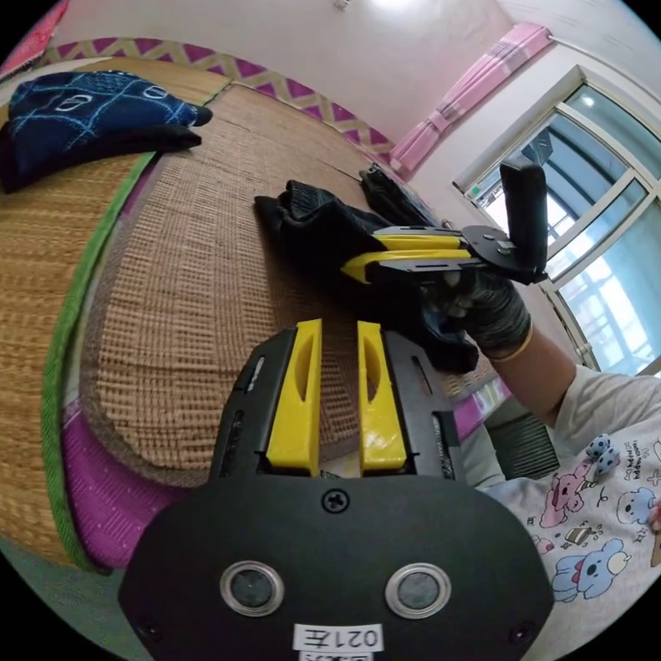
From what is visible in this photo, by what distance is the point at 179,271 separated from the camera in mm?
212

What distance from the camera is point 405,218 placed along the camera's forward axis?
644mm

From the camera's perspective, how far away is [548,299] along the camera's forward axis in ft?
3.371

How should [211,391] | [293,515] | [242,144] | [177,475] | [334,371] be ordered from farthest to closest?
[242,144]
[334,371]
[211,391]
[177,475]
[293,515]

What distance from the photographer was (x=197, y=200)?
0.275 meters

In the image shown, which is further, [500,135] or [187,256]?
[500,135]

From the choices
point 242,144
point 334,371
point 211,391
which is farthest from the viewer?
point 242,144

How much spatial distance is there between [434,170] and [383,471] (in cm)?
216.2

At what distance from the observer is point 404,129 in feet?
5.109

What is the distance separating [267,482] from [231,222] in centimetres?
32.9

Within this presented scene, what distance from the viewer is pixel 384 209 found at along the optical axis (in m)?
0.637

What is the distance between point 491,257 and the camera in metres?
0.182

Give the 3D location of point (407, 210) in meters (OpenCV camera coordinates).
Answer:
(0.231, -0.365, 0.634)

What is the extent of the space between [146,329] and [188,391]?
0.213ft

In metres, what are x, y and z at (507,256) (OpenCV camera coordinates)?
(0.172, -0.071, 0.182)

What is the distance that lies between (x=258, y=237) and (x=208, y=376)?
21.1 cm

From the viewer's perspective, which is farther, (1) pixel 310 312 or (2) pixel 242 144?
(2) pixel 242 144

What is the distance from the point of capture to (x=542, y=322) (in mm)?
1028

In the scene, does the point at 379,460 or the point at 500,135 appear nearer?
the point at 379,460

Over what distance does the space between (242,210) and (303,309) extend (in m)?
0.192

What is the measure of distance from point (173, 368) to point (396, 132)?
2382 millimetres

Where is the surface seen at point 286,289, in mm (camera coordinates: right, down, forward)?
(-56, -51, 291)

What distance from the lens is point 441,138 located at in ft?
4.623
